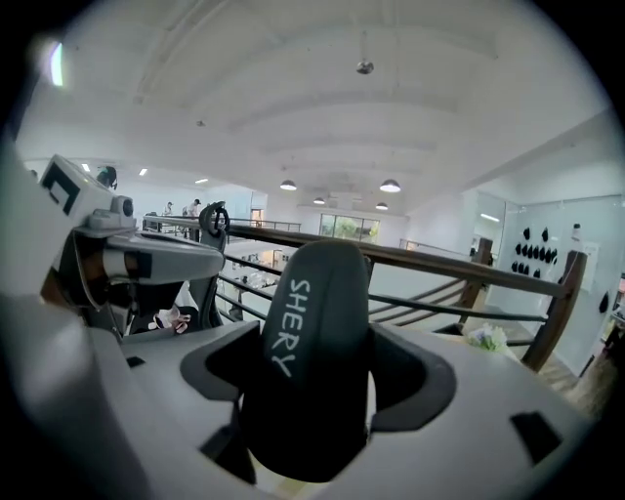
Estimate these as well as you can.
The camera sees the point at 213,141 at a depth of 3.3 m.
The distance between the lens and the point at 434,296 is 1.7 m.
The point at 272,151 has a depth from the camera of 4.7 m.
